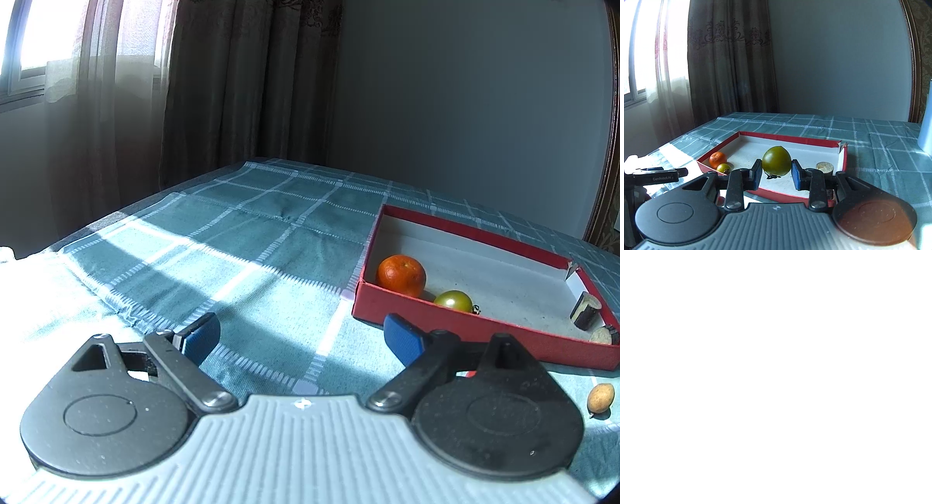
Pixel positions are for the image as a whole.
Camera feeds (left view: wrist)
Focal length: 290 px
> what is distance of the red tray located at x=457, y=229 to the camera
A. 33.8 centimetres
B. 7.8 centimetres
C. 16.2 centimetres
A.
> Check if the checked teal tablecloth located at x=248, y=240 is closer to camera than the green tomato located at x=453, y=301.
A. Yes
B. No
B.
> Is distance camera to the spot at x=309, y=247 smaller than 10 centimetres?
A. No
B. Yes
A.
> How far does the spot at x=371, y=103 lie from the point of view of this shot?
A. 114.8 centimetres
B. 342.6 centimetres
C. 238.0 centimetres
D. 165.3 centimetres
A.
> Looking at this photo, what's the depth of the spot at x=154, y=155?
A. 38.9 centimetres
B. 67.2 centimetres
B.
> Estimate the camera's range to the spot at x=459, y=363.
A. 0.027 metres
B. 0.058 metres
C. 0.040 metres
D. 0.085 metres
D.
